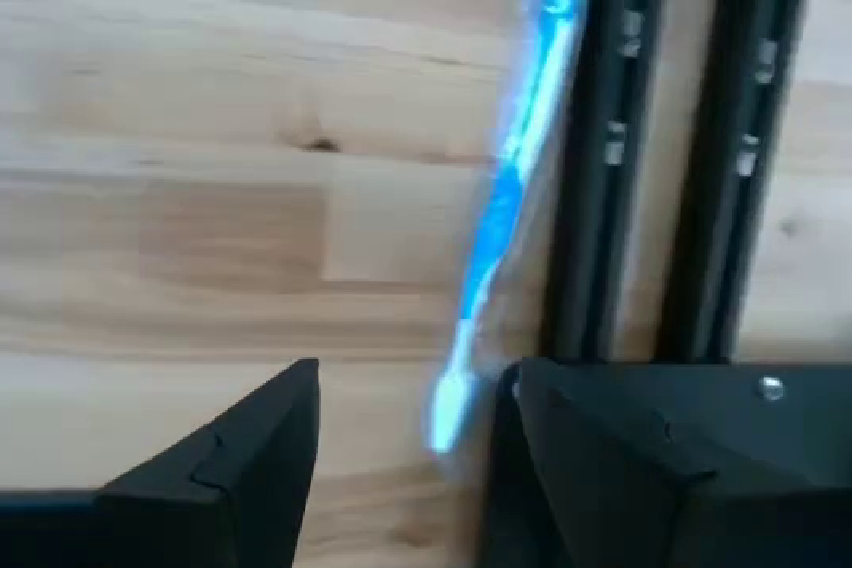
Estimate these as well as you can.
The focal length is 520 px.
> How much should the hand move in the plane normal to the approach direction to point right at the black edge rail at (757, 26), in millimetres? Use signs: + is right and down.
[+135, -80]
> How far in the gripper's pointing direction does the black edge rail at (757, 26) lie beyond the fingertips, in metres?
0.123
